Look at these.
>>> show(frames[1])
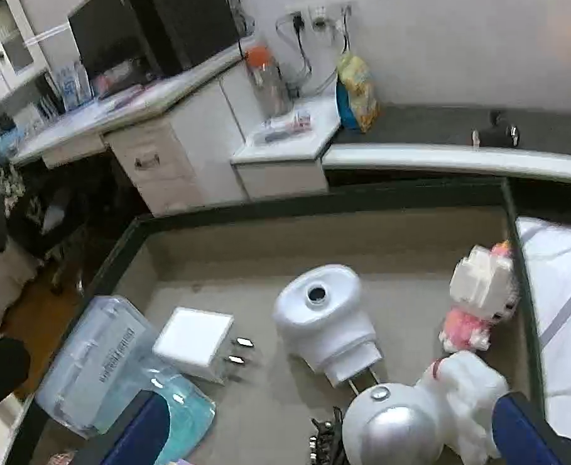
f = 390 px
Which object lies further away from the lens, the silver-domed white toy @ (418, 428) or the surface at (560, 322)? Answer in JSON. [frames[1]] {"answer": "surface at (560, 322)"}
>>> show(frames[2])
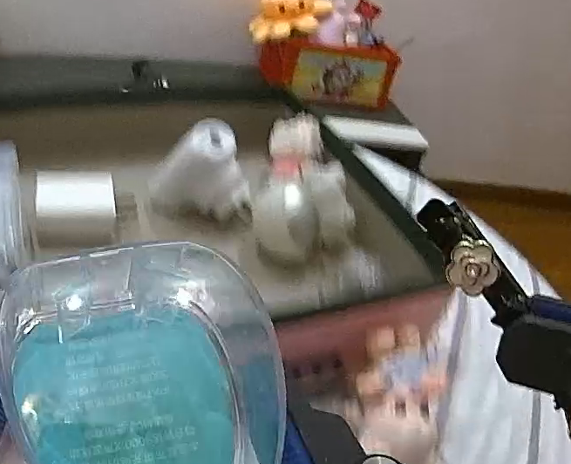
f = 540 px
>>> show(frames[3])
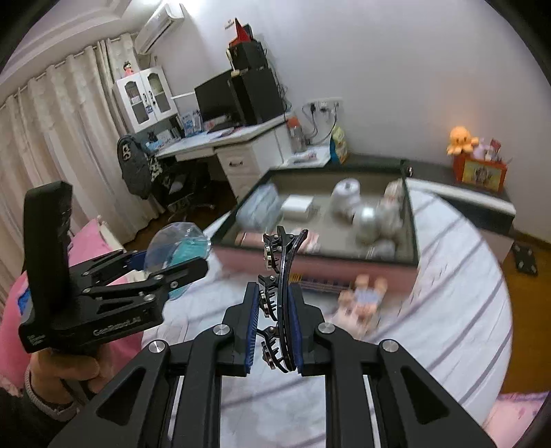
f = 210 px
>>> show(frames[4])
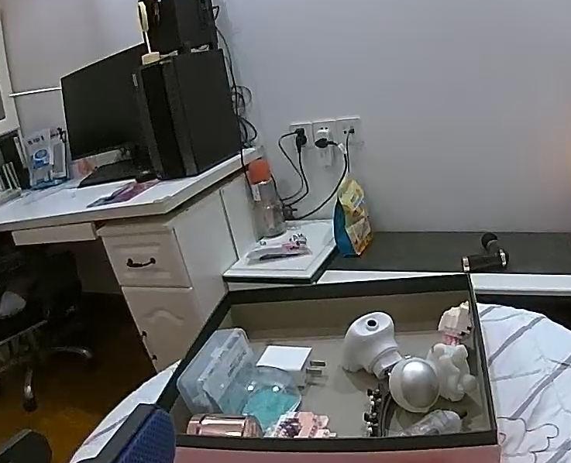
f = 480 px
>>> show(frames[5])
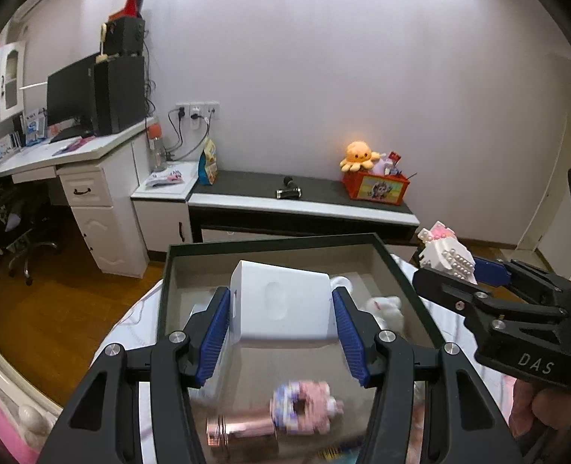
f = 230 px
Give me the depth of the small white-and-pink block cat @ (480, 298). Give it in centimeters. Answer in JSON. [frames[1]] {"answer_cm": 16}
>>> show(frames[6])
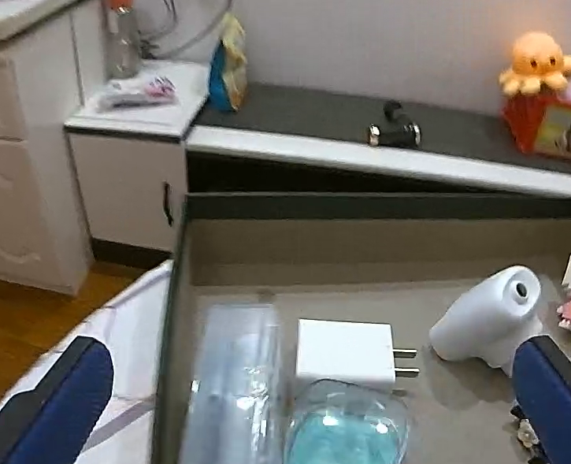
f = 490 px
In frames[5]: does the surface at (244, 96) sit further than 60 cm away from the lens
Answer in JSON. {"answer": true}
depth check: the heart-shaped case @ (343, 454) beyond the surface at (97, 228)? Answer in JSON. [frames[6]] {"answer": false}
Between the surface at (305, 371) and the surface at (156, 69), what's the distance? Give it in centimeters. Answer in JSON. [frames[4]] {"answer_cm": 115}
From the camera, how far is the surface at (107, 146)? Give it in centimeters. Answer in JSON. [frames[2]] {"answer_cm": 39}
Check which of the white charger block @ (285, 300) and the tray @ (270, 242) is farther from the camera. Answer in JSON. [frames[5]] {"answer": "tray"}
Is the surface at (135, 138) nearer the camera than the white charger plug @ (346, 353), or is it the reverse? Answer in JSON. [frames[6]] {"answer": "white charger plug @ (346, 353)"}
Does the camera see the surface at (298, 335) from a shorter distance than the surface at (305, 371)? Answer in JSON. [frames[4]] {"answer": false}
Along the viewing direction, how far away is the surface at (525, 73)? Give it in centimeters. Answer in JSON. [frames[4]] {"answer_cm": 119}
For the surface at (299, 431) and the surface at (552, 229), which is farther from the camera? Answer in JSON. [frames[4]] {"answer": "surface at (552, 229)"}
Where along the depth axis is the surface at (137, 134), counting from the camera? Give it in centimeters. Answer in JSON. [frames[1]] {"answer_cm": 105}
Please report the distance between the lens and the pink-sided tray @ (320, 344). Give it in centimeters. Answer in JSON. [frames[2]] {"answer_cm": 27}
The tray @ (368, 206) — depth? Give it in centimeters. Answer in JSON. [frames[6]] {"answer_cm": 29}
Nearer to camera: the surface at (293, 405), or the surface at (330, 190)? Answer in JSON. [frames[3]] {"answer": "surface at (293, 405)"}
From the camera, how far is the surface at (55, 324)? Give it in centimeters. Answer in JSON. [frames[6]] {"answer_cm": 112}
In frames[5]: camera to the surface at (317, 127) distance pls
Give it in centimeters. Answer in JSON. {"answer_cm": 114}
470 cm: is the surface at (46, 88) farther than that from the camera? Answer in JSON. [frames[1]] {"answer": false}
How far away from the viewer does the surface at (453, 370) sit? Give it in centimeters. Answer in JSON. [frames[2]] {"answer_cm": 32}
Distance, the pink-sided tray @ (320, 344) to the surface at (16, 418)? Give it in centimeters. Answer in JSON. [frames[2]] {"answer_cm": 19}
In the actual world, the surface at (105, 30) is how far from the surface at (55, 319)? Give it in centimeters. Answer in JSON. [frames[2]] {"answer_cm": 136}
